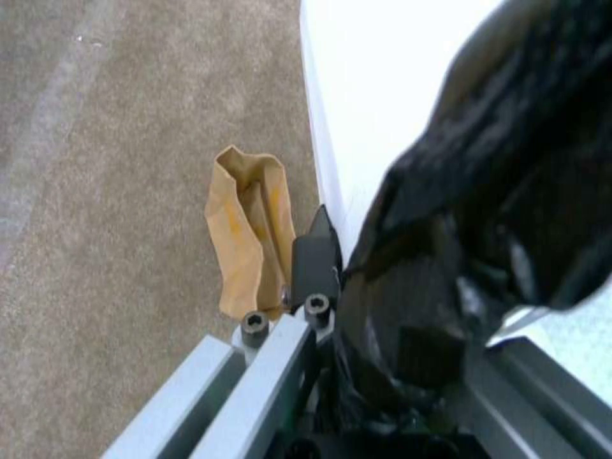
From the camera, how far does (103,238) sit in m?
0.399

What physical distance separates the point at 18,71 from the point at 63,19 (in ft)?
0.267

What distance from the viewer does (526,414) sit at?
0.064 m

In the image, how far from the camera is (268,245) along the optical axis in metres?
0.442

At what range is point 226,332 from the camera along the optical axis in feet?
1.340

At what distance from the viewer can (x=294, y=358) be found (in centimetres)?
7.7

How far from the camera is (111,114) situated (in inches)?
16.77

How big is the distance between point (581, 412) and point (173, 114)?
0.489 m

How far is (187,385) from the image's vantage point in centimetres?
7.1

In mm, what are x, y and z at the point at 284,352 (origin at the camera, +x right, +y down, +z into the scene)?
(-6, 23, 78)

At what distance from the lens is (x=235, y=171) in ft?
1.342

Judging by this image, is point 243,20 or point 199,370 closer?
point 199,370

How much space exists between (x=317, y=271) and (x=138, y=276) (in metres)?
0.362

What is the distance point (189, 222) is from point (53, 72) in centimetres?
23.1

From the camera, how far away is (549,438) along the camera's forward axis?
6.1 cm

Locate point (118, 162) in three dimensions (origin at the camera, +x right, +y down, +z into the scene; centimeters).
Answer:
(-25.5, -6.7, 41.9)

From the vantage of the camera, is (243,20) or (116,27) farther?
(243,20)

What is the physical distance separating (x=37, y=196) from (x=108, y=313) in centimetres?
14.1

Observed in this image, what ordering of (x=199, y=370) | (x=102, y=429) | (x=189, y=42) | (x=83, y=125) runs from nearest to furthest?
1. (x=199, y=370)
2. (x=102, y=429)
3. (x=83, y=125)
4. (x=189, y=42)

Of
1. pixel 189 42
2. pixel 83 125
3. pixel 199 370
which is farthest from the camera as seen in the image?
pixel 189 42

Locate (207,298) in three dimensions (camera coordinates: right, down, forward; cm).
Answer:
(-13.2, 7.0, 41.5)

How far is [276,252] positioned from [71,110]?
0.307m
